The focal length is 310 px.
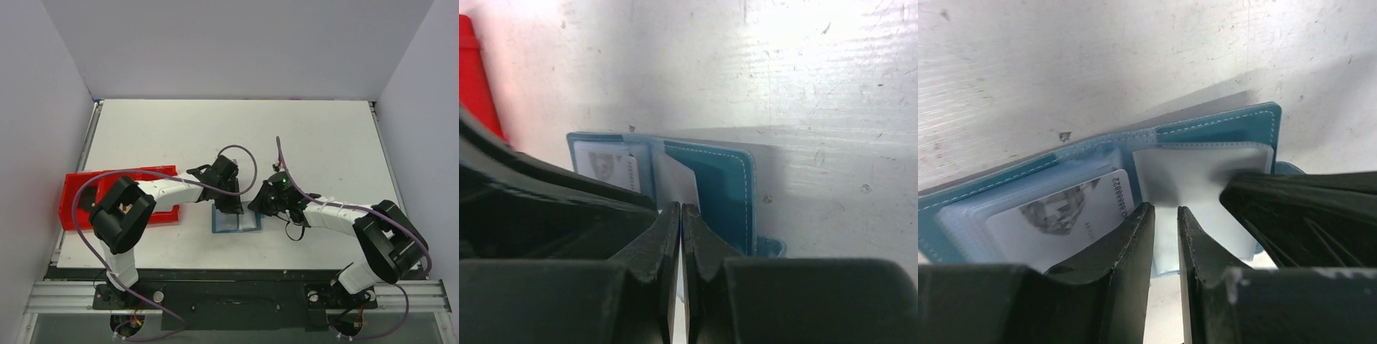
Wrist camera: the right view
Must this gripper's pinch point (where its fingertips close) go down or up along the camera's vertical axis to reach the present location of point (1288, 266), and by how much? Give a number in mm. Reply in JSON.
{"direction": "down", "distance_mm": 21}

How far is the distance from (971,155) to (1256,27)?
129 millimetres

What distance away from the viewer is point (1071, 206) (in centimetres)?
12.7

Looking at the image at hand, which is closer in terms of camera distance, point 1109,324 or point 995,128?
point 1109,324

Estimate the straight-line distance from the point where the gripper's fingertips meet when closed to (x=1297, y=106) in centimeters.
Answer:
10.1

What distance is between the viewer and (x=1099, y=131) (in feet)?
0.437

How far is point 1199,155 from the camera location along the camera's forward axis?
138mm

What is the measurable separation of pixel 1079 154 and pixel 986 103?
0.122 ft

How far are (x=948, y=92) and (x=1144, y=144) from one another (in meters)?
0.071

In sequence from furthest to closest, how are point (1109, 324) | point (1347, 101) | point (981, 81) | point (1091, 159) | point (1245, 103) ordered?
point (1347, 101)
point (1245, 103)
point (1091, 159)
point (981, 81)
point (1109, 324)

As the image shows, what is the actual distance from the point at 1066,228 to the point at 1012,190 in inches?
1.02

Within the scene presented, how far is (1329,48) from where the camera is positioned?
6.32 inches

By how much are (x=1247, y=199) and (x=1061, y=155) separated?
79 millimetres

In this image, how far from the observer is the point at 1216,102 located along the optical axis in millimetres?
150

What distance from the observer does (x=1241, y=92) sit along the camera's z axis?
0.500 ft

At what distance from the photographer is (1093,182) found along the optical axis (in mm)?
126

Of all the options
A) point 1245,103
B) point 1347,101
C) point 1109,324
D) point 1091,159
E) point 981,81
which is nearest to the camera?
point 1109,324

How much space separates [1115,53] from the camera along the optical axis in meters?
0.119

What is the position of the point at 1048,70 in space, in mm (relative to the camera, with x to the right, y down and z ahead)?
(-35, -36, 113)

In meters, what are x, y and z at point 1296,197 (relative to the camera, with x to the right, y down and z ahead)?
(0.057, 0.010, 0.114)

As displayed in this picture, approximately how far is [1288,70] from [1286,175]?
64 millimetres

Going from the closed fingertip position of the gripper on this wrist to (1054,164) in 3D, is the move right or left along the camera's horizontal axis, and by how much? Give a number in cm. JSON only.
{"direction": "left", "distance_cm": 4.5}

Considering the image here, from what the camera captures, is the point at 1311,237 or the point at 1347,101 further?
the point at 1347,101

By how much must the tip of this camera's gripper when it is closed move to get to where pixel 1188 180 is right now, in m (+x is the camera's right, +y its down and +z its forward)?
(0.011, -0.015, -0.004)

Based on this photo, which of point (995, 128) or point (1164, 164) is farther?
point (1164, 164)

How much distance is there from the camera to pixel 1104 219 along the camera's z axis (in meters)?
0.137

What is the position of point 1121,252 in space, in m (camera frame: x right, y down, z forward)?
(-0.007, 0.022, 0.087)
